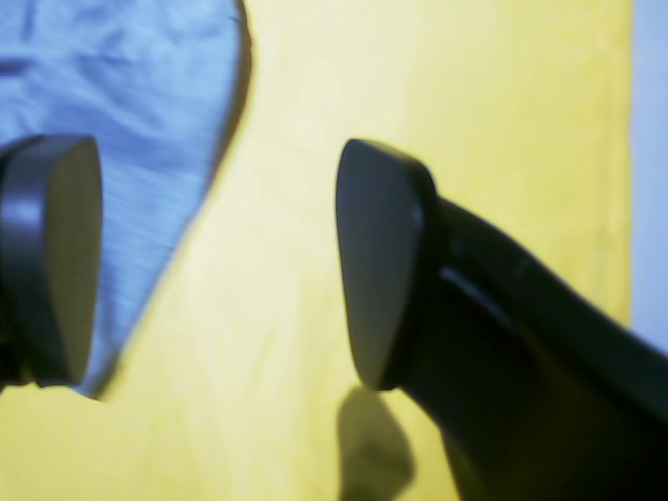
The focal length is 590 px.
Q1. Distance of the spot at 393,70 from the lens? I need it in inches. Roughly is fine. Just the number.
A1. 13

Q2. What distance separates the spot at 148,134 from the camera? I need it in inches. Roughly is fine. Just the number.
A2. 13

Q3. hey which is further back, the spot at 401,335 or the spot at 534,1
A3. spot at 534,1

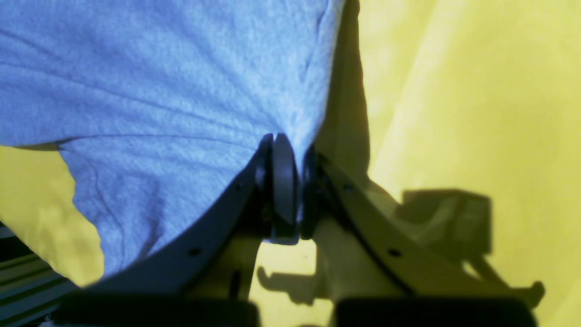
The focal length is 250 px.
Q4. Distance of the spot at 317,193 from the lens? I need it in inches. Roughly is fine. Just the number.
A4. 4

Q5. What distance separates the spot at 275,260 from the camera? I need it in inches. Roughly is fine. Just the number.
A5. 7

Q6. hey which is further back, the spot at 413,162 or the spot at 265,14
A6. spot at 413,162

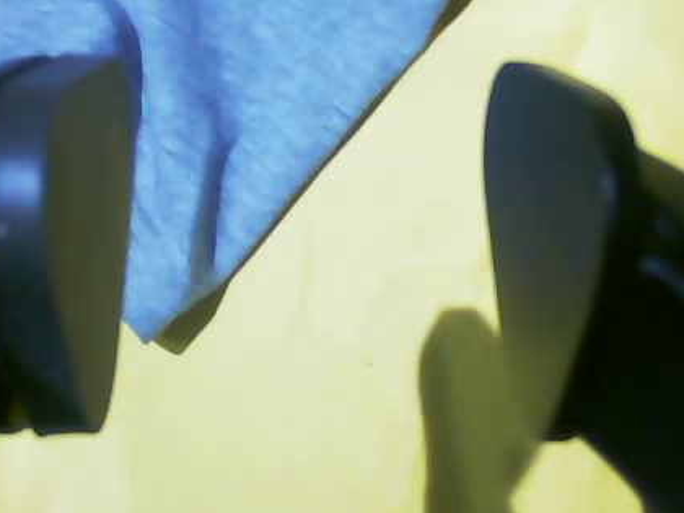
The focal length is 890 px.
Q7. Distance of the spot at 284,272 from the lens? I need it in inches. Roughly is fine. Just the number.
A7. 10

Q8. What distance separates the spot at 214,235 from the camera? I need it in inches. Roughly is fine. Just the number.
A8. 10

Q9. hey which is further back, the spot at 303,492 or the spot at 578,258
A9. spot at 303,492

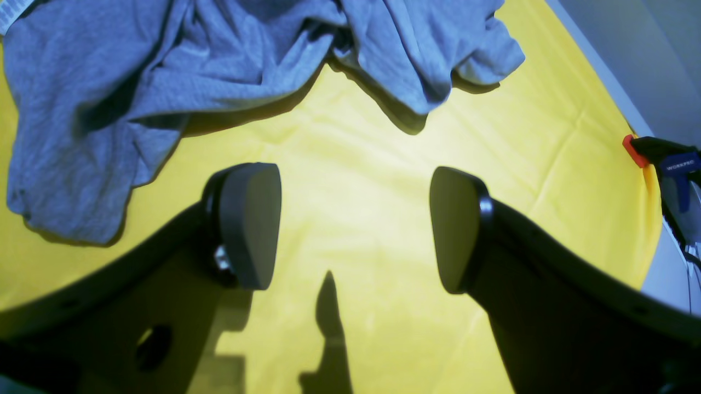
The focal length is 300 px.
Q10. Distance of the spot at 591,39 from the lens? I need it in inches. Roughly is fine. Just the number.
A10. 21

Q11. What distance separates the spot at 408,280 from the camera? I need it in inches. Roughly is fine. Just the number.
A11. 11

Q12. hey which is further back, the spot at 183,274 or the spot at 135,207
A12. spot at 135,207

